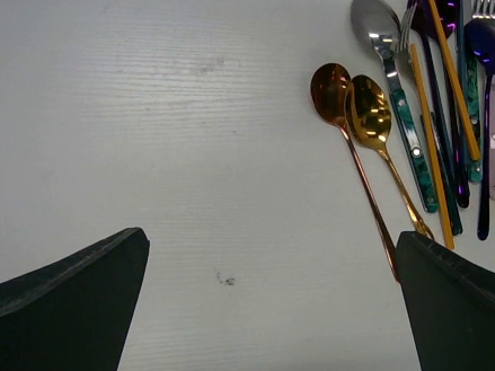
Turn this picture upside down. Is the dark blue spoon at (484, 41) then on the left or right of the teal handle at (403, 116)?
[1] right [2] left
2
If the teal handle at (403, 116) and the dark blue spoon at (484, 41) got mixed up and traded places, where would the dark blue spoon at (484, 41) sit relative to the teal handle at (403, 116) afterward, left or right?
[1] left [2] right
1
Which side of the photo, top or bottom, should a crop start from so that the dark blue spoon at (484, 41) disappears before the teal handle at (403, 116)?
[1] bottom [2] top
2
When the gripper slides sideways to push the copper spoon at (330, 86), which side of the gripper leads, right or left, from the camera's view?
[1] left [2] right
2
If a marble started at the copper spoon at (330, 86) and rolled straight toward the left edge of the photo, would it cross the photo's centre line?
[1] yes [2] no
1
